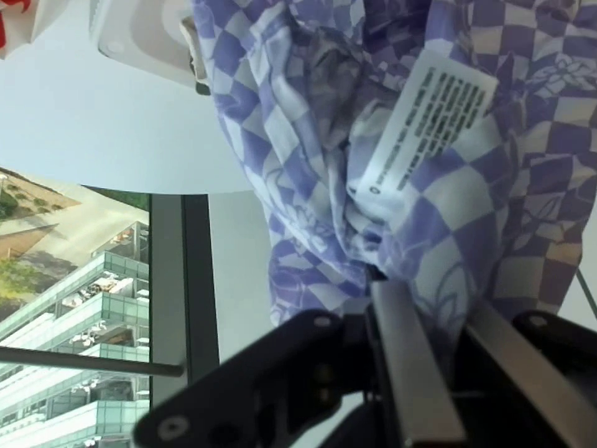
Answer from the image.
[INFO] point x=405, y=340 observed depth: 4.0 inches
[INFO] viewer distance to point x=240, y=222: 59.1 inches
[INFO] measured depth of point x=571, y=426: 2.9 inches
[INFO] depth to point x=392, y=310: 4.4 inches
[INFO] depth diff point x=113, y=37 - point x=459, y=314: 10.6 inches
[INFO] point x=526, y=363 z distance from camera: 3.7 inches
